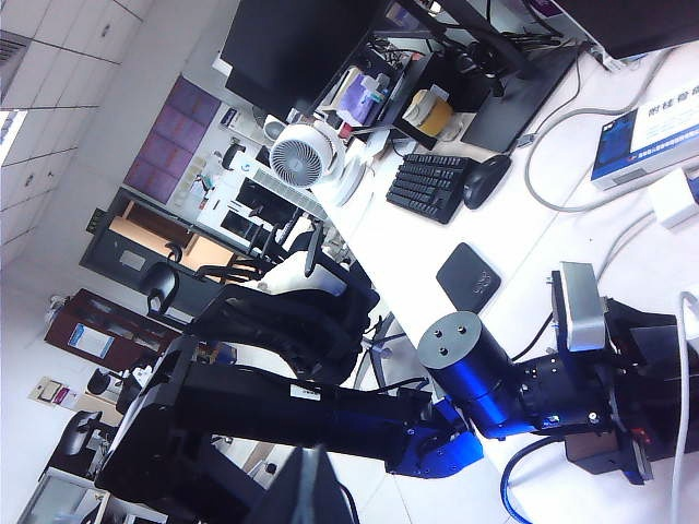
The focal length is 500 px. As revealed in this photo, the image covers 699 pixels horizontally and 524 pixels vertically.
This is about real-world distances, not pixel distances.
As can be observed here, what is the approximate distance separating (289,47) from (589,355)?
1167 mm

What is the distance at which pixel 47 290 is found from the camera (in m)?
5.04

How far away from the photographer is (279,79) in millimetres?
1420

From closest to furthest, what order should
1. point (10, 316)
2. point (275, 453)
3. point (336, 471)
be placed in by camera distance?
point (336, 471) → point (275, 453) → point (10, 316)

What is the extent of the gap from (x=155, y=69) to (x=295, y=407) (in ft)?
17.74

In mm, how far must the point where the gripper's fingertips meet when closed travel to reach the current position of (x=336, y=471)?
2310

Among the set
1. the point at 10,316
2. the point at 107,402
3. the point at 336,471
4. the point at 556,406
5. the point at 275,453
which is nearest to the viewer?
the point at 556,406

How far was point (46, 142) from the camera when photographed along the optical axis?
439.8 cm

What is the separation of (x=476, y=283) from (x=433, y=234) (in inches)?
9.28

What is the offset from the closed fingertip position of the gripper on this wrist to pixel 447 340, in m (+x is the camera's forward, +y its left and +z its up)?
(0.324, -0.086, -0.030)

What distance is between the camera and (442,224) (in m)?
0.95

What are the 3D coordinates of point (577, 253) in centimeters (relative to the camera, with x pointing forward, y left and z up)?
(63.8, -28.3, 0.8)

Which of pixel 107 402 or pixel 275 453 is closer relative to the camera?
pixel 275 453

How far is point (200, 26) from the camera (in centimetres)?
496.1

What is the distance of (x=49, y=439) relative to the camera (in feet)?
12.40

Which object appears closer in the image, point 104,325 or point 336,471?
point 336,471

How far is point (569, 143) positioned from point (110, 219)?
5435mm

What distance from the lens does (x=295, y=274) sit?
1.88 m

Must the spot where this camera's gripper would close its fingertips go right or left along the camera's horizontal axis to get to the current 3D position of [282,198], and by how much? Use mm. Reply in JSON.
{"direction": "left", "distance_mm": 543}

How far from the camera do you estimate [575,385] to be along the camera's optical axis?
0.38m

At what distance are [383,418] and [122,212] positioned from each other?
5.51m

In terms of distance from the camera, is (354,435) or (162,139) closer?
(354,435)

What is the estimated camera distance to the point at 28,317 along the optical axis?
4652 mm

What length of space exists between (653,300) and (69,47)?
180.65 inches

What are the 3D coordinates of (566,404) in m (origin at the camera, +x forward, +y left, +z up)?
(0.381, -0.161, -0.110)

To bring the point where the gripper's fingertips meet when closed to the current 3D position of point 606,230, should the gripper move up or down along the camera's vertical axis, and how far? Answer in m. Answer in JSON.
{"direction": "up", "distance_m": 0.074}

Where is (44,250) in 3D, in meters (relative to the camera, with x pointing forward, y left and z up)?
(5.348, 3.337, 0.106)
